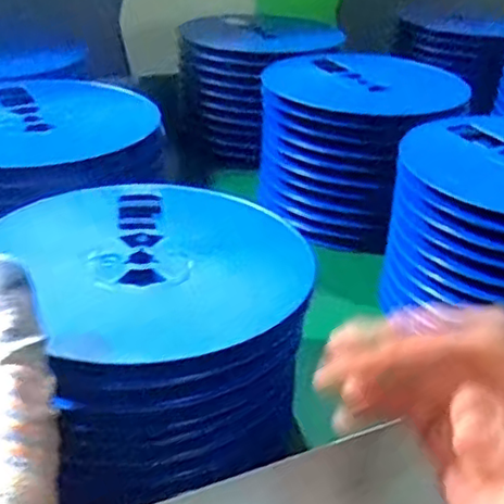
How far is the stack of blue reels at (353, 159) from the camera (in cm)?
63.1
